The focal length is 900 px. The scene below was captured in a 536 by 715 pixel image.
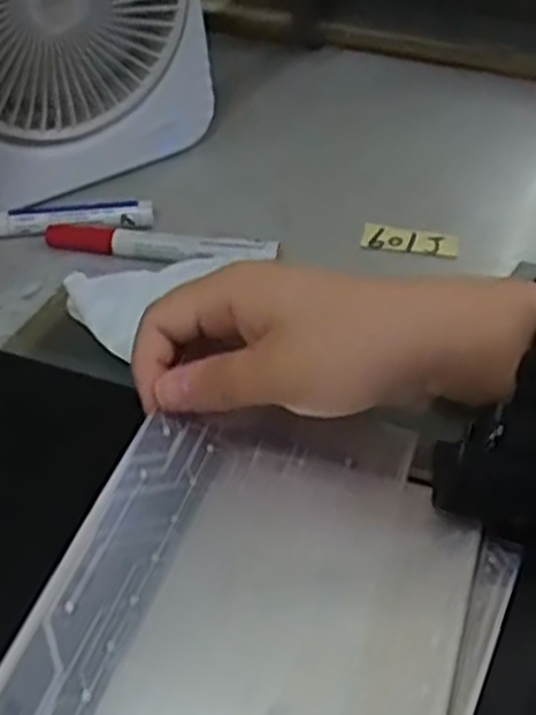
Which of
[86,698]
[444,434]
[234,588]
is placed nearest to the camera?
[86,698]

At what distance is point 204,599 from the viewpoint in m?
0.337

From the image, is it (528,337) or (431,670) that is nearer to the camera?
(431,670)

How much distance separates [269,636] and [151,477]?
0.252 ft

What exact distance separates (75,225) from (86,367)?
0.389 feet

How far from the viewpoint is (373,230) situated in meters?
0.547

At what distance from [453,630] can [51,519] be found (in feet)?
1.642

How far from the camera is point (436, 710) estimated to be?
1.025 ft

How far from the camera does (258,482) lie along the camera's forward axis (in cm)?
38.0

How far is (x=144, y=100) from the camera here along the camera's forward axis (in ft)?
1.920

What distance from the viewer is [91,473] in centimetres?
78.7

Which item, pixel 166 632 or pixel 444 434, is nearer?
pixel 166 632

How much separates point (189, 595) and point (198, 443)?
0.217ft

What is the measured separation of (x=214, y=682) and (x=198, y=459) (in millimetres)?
90

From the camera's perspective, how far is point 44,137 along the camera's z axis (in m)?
0.558

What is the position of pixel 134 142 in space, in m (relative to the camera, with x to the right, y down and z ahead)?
(-0.090, -0.144, 0.599)

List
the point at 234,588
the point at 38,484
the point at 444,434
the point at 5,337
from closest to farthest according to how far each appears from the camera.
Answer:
the point at 234,588 < the point at 444,434 < the point at 5,337 < the point at 38,484

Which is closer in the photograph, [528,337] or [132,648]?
[132,648]

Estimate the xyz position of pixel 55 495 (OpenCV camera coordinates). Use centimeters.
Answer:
(-18.2, 11.8, 77.5)

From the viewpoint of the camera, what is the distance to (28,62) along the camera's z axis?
0.543m

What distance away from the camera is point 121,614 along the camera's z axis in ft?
1.067

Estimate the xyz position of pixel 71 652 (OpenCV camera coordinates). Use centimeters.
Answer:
(-6.7, 10.1, 31.1)

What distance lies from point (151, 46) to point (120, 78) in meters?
0.029
